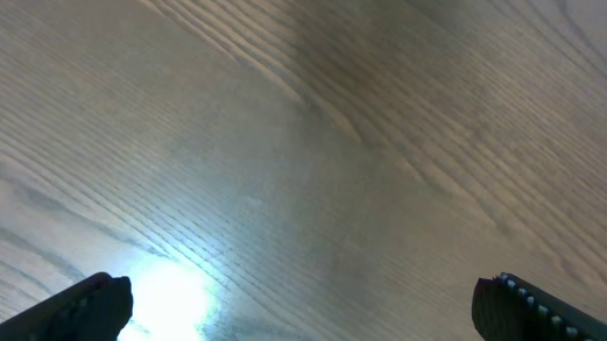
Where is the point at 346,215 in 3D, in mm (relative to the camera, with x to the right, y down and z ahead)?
(41, 43, 362)

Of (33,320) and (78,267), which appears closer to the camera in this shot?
(33,320)

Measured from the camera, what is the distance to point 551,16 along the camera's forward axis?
38.4 cm

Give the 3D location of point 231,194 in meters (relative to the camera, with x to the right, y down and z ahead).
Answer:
(-0.066, 0.022, 0.350)

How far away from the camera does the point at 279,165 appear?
35.5cm

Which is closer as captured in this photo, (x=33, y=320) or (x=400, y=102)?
(x=33, y=320)

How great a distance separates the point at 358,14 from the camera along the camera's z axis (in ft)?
1.191

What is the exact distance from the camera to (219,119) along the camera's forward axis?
0.349 meters

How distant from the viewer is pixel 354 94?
1.189 feet

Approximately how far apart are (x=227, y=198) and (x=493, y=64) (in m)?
0.295

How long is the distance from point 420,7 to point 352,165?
0.563ft

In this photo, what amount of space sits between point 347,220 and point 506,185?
0.166 m

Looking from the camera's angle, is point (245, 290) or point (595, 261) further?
point (595, 261)

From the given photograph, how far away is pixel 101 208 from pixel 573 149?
1.529ft

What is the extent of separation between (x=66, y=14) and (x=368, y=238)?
34.4 centimetres

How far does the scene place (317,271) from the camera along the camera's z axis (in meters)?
0.359

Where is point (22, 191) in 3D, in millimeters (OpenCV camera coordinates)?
(-247, 18, 332)

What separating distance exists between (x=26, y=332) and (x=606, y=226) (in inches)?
19.23

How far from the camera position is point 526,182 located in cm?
38.0

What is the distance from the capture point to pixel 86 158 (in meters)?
0.337

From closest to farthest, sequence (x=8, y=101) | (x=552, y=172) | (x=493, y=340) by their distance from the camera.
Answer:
1. (x=493, y=340)
2. (x=8, y=101)
3. (x=552, y=172)

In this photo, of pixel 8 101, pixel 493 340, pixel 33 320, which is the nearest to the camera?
pixel 33 320

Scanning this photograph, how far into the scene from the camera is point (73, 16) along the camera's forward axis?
0.336 m
